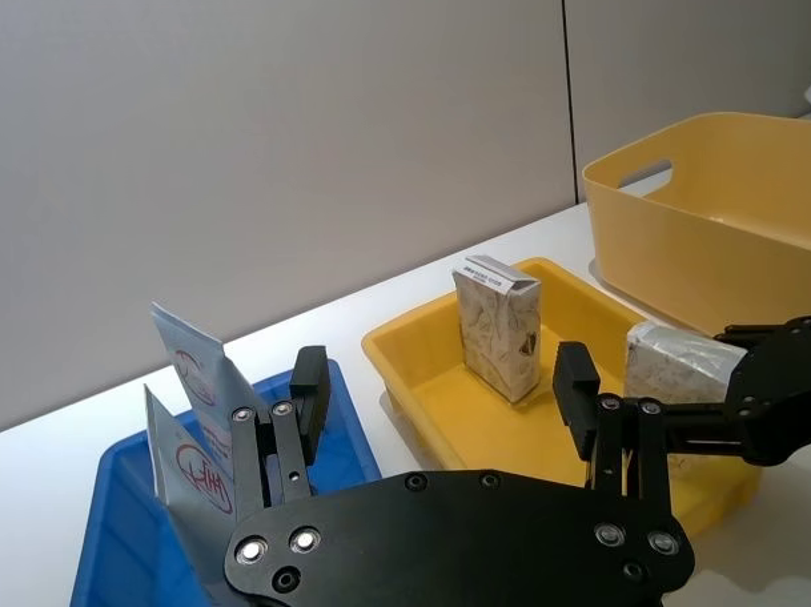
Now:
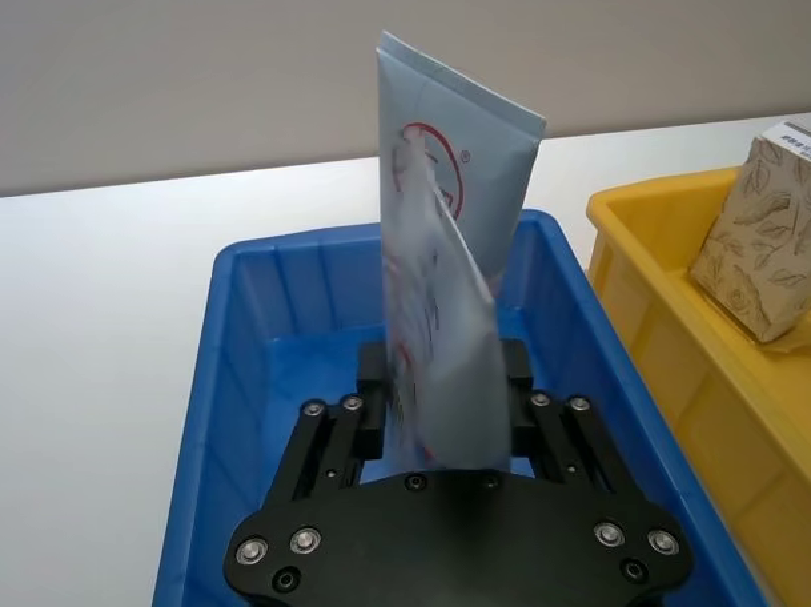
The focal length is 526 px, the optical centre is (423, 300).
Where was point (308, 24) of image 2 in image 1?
[154, 264]
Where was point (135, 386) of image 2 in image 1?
[53, 577]
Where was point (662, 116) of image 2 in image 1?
[457, 242]
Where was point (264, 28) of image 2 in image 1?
[122, 276]
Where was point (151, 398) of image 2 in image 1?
[66, 582]
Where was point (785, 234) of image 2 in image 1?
[490, 328]
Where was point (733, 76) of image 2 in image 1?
[497, 201]
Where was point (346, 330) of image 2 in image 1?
hidden
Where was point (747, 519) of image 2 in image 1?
hidden
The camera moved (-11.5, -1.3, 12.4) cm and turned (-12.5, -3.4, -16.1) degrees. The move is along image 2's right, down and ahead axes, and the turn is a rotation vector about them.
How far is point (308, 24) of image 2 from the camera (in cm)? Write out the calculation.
Match in image 1: (154, 264)
Lens distortion: small
Corrected for the turn = (154, 264) rotated by (12.5, 3.4, 16.1) degrees = (216, 77)
Shift in x = 216 − 308 = -92 px
Pixels from centre = 216 − 423 = -207 px
Depth = (focal length × move right − pixels from centre × move ahead) ÷ shift = (526 × (-11.5) − (-207) × 12.4) ÷ (-92) = (-6049 − (-2566.8)) ÷ (-92) = -3482.2 ÷ (-92) = 37.9 cm
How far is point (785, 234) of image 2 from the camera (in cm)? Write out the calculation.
Match in image 1: (490, 328)
Lens distortion: small
Corrected for the turn = (490, 328) rotated by (12.5, 3.4, 16.1) degrees = (528, 236)
Shift in x = 528 − 785 = -257 px
Pixels from centre = 528 − 423 = 105 px
Depth = (focal length × move right − pixels from centre × move ahead) ÷ shift = (526 × (-11.5) − 105 × 12.4) ÷ (-257) = (-6049 − 1302) ÷ (-257) = -7351 ÷ (-257) = 28.6 cm
